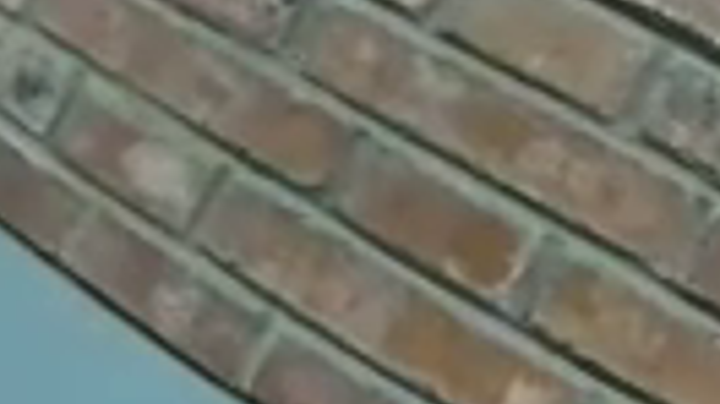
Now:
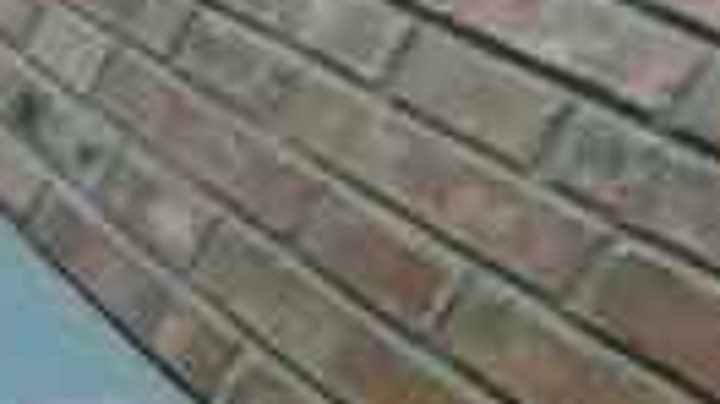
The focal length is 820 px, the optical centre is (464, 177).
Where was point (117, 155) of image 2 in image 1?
[71, 87]
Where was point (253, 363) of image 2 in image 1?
[284, 337]
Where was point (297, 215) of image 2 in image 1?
[326, 166]
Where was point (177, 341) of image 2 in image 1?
[180, 314]
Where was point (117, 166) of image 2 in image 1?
[72, 101]
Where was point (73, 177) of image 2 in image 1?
[12, 114]
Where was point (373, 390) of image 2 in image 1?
[439, 364]
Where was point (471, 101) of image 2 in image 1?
[540, 38]
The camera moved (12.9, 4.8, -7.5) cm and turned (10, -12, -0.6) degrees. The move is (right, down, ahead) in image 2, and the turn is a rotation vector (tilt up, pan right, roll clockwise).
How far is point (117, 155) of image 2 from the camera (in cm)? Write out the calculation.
Same point in image 1: (71, 87)
Lens distortion: too large to triangulate
Estimated depth ≈ 61.0 cm
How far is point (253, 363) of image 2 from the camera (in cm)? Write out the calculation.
Same point in image 1: (284, 337)
Lens distortion: small
Corrected for the turn = (284, 337) rotated by (-10, 12, 0.6) degrees = (452, 486)
Disparity in x = 452 − 253 = 199 px
Pixels from centre = 452 − 464 = -12 px
Depth = (focal length × move right − pixels from centre × move ahead) ÷ disparity = (820 × 12.9 − (-12) × (-7.5)) ÷ 199 = (10578 − 90) ÷ 199 = 10488 ÷ 199 = 52.7 cm
